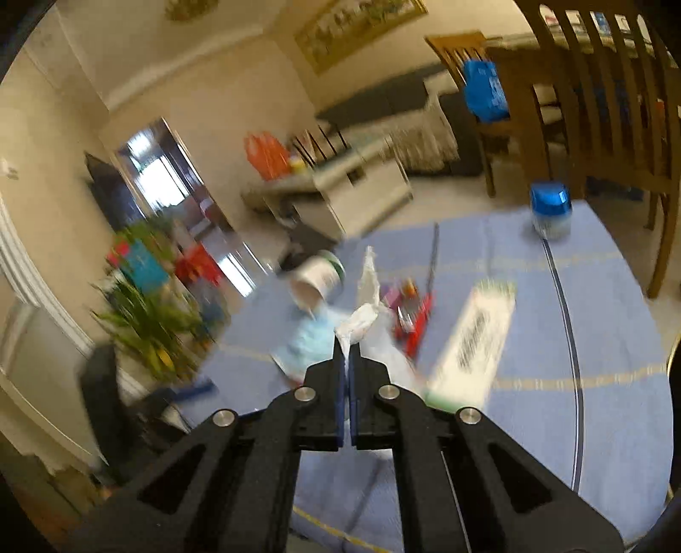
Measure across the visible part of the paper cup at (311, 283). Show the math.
Physical span ~ 9.1 cm
Edge pixels: (294, 300), (338, 260)
Span in pixels = sqrt((338 - 294)**2 + (300 - 260)**2) = 59 px
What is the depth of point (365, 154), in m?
1.329
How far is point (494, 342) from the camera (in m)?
0.213
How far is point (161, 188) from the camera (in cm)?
265.4
